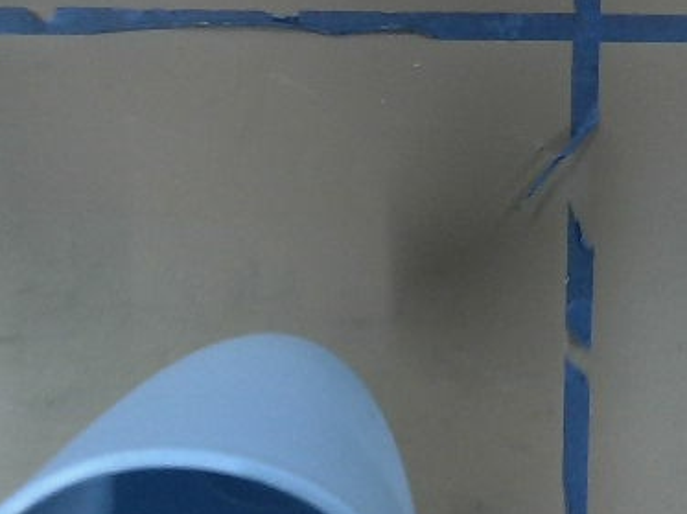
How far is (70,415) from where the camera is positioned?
0.33 meters

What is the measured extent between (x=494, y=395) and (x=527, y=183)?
0.266ft

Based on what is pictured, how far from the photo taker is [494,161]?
0.32m

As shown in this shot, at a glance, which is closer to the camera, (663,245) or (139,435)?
(139,435)

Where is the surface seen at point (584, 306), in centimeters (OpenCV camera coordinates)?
(9.1, 1.9, 31.9)

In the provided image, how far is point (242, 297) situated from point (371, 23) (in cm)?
11.2

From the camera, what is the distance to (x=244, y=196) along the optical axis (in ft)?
1.05

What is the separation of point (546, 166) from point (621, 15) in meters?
0.06

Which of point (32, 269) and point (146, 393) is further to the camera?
point (32, 269)

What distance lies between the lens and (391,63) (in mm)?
315

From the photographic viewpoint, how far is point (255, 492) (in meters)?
0.22

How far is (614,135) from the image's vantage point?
314mm

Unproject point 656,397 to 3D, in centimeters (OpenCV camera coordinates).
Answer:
(11.9, 5.3, 32.0)

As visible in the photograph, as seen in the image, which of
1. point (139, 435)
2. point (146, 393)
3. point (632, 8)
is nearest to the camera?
point (139, 435)

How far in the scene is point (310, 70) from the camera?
0.32m

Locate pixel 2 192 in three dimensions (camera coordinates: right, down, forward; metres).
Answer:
(-0.127, -0.024, 0.321)

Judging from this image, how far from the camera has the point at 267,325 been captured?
0.32m

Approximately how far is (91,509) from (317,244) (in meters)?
0.16

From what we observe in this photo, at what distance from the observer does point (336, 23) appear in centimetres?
31.4

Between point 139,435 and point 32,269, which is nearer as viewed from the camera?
point 139,435

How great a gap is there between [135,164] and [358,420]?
0.17 metres

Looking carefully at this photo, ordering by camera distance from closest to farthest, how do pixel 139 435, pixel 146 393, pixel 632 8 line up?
pixel 139 435 < pixel 146 393 < pixel 632 8

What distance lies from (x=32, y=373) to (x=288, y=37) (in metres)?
0.16
